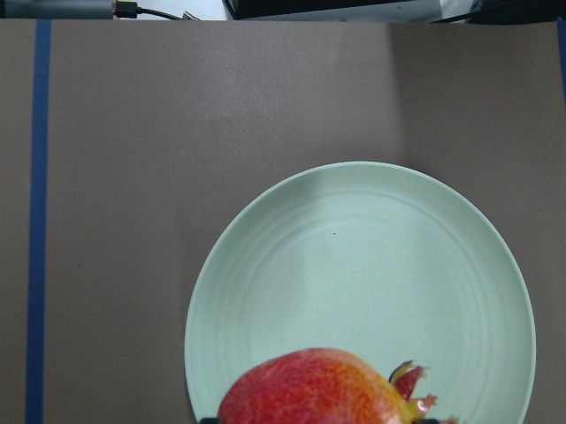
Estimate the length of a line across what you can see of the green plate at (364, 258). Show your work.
True span ~ 22.6 cm
Edges: (194, 289), (527, 294)
Span in the image = sqrt((527 - 194)**2 + (294 - 289)**2) = 333 px
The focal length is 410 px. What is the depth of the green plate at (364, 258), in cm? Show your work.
Distance from the camera = focal length * true span / span in the image = 410 * 22.6 / 333 = 27.8 cm
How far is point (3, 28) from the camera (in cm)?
28.2
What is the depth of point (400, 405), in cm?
19.0
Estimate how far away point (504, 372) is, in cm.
28.0
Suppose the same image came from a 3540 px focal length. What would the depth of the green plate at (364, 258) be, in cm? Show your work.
Distance from the camera = focal length * true span / span in the image = 3540 * 22.6 / 333 = 240.3 cm
